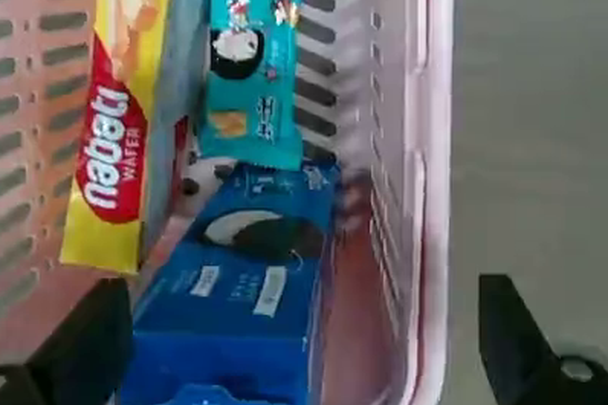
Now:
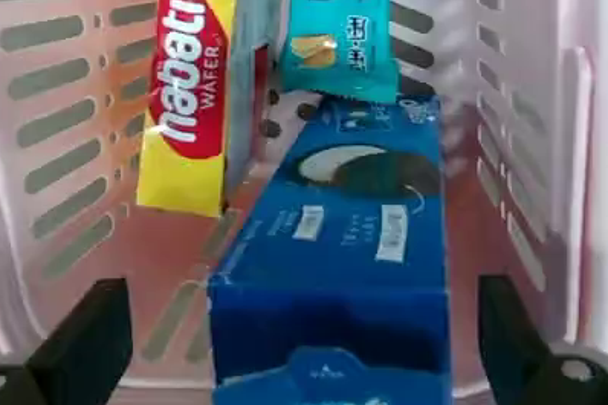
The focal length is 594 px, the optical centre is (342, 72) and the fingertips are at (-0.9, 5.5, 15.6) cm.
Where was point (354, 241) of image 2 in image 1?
[238, 298]
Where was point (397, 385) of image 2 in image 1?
out of view
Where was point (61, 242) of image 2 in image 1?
out of view
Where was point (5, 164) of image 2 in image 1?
out of view
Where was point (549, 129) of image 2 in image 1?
[401, 210]
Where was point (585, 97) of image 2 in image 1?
[420, 193]
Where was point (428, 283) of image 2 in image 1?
[292, 333]
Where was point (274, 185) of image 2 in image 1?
[182, 245]
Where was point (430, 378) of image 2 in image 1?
out of view
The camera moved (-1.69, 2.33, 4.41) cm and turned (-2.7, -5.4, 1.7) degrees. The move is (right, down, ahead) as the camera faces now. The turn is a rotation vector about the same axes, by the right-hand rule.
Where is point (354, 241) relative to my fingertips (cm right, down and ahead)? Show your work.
Same point in image 1: (238, 298)
Lens distortion: small
Without the rotation = (238, 298) rotated by (2.7, 5.4, -1.7) degrees = (302, 266)
Disparity in x = 302 - 354 = -52 px
Pixels from centre = 302 - 342 = -40 px
Depth = (focal length * move right - pixels from centre * move ahead) / disparity = (594 * (-1.69) - (-40) * 4.41) / (-52) = (-1003.86 - (-176.4)) / (-52) = -827.46 / (-52) = 15.9 cm
Right of the camera = (x - centre x) * depth / focal length = (354 - 342) * 15.9 / 594 = 0.3 cm
Down from the camera = (y - centre y) * depth / focal length = (241 - 72) * 15.9 / 594 = 4.5 cm
From the fingertips = (right, down, depth) - fingertips = (0.3, 4.5, 15.9) - (-0.9, 5.5, 15.6) = (1.2, -1.0, 0.3) cm
Would the fingertips close on that exact spot? yes
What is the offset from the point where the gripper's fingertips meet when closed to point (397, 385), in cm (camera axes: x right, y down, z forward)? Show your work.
Same point in image 1: out of view, so can't triangulate
Depth by eye ≈ 13.7 cm
Right of the camera = (x - centre x) * depth / focal length = (397 - 342) * 13.7 / 594 = 1.3 cm
Down from the camera = (y - centre y) * depth / focal length = (385 - 72) * 13.7 / 594 = 7.2 cm
From the fingertips = (right, down, depth) - fingertips = (1.3, 7.2, 13.7) - (-0.9, 5.5, 15.6) = (2.2, 1.7, -1.9) cm
Would the fingertips close on that exact spot? maybe
